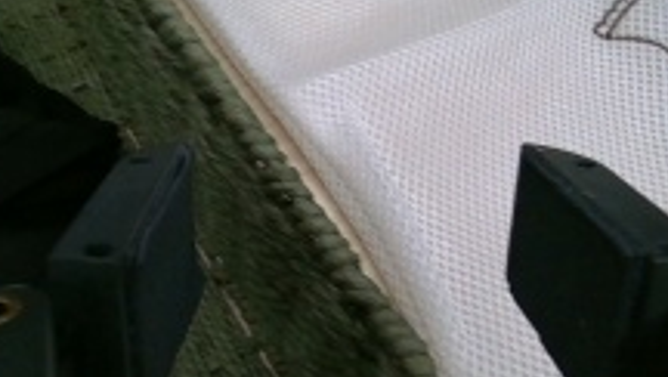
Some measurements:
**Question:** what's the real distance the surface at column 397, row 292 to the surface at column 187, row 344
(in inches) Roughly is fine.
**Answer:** 3 inches

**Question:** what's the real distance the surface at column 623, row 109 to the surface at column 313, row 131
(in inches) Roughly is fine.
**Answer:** 6 inches

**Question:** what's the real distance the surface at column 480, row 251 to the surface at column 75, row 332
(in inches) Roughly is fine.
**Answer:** 8 inches

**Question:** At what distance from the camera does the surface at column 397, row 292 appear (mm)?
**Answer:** It's 257 millimetres away.

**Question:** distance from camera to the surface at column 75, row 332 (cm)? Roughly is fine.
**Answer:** That's 8 centimetres.

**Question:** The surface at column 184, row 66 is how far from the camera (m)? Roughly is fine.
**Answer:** Somewhere near 0.19 metres.

